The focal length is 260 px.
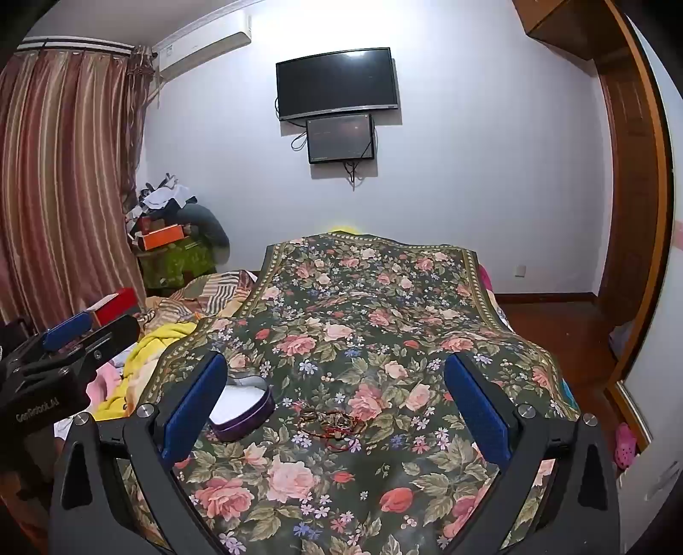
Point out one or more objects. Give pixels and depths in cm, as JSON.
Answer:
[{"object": "tin", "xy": [243, 408], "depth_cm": 29.1}, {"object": "jewelry", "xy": [331, 423], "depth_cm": 29.6}]

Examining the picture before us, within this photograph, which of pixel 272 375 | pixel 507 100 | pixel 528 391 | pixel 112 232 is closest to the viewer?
pixel 528 391

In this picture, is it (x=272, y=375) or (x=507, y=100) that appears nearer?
(x=272, y=375)

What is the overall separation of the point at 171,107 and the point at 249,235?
136.8 centimetres

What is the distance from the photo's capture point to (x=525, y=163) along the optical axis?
4.056 ft

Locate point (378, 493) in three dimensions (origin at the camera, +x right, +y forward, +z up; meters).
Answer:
(0.042, 0.179, -0.190)

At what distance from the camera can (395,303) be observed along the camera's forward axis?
69.7 cm

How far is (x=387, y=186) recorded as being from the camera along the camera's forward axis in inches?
59.90

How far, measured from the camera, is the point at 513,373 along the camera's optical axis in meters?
0.270

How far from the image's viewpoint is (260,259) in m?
1.888

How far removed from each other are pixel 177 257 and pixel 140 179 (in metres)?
1.010

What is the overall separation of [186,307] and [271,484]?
3.313 feet

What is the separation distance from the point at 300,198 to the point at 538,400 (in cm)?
166.2

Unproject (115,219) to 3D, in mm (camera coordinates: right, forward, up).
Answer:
(-1586, 1404, 462)

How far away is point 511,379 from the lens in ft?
0.848

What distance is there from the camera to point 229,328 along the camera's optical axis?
1.650 feet

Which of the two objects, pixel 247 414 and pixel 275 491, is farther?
pixel 247 414

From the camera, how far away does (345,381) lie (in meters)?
0.351
